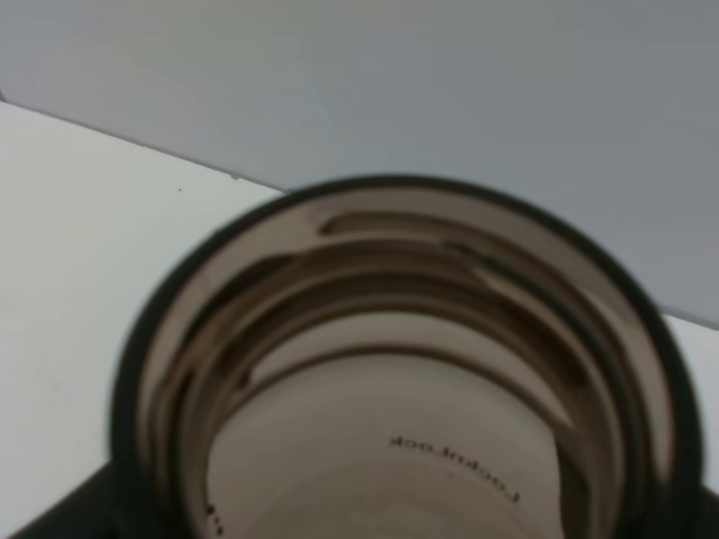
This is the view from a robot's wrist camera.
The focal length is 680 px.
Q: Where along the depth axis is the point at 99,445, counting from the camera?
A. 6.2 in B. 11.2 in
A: B. 11.2 in
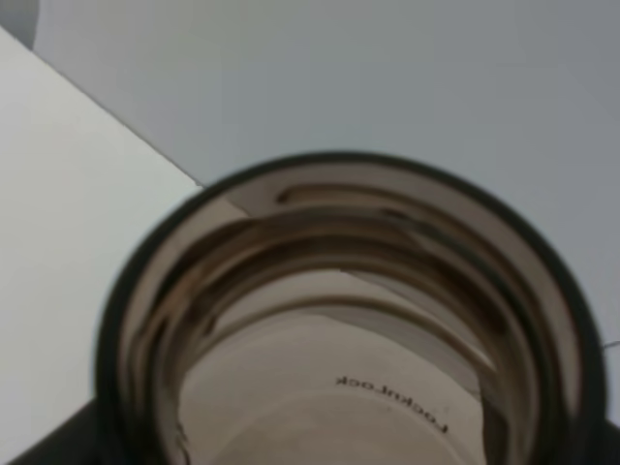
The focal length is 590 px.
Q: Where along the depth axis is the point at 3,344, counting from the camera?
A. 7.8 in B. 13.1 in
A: B. 13.1 in
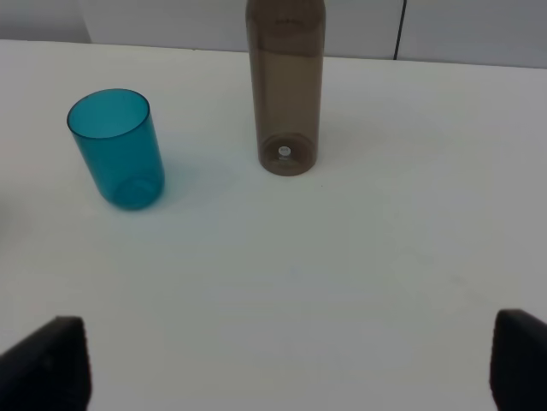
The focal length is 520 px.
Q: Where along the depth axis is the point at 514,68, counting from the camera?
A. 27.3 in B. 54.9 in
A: A. 27.3 in
